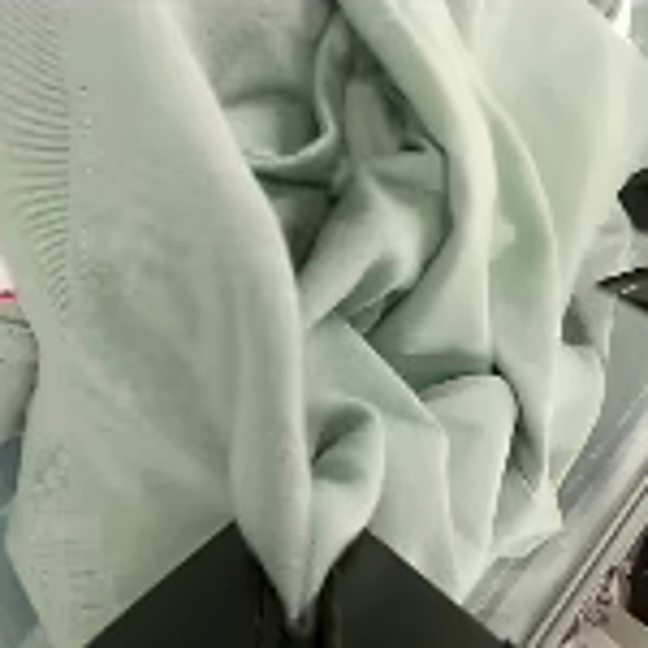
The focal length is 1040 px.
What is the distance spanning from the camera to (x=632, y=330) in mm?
593

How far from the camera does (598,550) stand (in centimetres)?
63.2

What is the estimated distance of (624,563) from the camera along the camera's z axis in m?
0.661

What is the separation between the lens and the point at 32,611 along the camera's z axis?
0.254 meters

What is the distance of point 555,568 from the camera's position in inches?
23.07

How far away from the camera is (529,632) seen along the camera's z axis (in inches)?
22.84

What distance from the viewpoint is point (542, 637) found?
59.3 cm

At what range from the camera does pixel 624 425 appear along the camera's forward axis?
2.048 ft

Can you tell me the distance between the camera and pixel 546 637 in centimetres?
59.5
